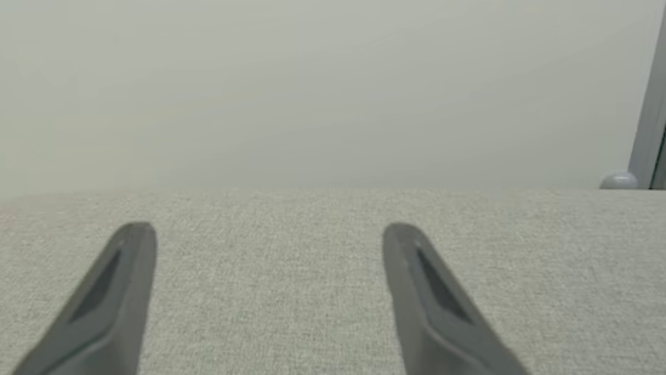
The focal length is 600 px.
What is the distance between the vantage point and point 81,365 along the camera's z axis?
7.1 cm

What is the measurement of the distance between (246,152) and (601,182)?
16.27 inches

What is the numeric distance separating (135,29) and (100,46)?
2.01 inches

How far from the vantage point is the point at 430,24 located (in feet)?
2.08

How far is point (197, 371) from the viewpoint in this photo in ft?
0.83

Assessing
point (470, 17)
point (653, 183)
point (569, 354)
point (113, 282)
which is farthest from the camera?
point (653, 183)

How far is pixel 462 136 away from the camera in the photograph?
2.258 ft

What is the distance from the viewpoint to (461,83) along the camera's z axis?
65.9 cm

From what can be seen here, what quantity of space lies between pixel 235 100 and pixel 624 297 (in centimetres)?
50.0

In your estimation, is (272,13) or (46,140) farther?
(46,140)

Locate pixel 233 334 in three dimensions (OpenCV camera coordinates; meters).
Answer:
(-0.046, 0.069, 0.273)

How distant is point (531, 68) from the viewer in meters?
0.65

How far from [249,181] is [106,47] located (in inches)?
9.11

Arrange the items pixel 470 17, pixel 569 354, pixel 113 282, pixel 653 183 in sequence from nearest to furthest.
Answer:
pixel 113 282, pixel 569 354, pixel 470 17, pixel 653 183

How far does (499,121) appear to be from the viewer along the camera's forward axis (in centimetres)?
67.6

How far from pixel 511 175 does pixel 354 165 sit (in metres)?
0.18

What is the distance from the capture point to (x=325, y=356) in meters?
0.26

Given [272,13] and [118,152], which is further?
[118,152]

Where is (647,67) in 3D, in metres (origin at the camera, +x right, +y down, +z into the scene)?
(0.326, -0.124, 0.638)

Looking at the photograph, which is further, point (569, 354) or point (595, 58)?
point (595, 58)

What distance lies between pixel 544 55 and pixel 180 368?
52.8 cm

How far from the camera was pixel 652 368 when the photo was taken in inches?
9.70

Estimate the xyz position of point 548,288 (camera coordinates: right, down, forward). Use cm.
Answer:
(10.6, 5.0, 29.8)
